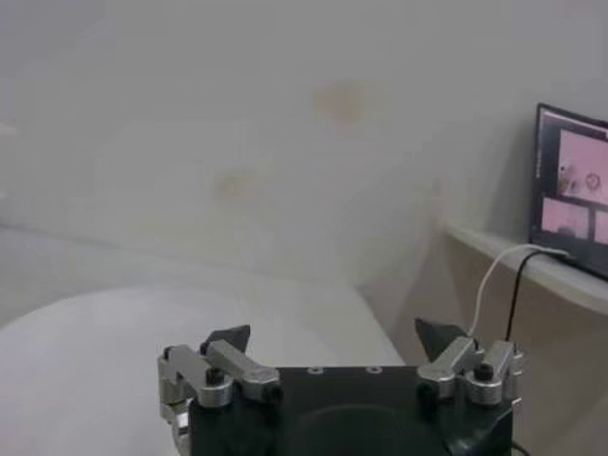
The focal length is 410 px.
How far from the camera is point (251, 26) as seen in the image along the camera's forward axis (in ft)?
2.182

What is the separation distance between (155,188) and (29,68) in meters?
0.247

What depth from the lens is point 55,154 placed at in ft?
2.164

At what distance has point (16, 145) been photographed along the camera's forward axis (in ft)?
2.127

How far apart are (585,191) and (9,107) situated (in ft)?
3.181

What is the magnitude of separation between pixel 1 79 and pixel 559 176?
36.25 inches

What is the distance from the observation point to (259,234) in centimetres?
73.8

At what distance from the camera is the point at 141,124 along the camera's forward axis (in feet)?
2.199

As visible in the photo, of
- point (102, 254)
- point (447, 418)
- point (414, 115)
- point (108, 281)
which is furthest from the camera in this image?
point (414, 115)

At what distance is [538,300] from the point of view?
808mm

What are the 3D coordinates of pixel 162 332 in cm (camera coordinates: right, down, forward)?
(-15.3, 11.4, 44.9)

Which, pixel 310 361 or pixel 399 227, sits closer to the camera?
pixel 310 361

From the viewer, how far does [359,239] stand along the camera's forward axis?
77.0cm

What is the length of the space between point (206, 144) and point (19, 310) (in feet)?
1.194

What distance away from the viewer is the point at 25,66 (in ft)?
2.050

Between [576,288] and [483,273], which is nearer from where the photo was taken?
[576,288]

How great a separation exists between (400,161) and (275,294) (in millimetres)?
331

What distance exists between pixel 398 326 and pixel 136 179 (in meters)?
0.560

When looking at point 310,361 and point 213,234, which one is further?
point 213,234

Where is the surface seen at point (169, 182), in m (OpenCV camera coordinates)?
(-0.226, -0.075, 0.696)

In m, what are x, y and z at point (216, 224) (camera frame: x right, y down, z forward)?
(-0.153, -0.005, 0.722)

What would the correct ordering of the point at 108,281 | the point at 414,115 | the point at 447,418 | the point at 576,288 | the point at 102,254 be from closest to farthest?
the point at 447,418, the point at 576,288, the point at 108,281, the point at 102,254, the point at 414,115

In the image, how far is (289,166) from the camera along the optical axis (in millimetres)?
722
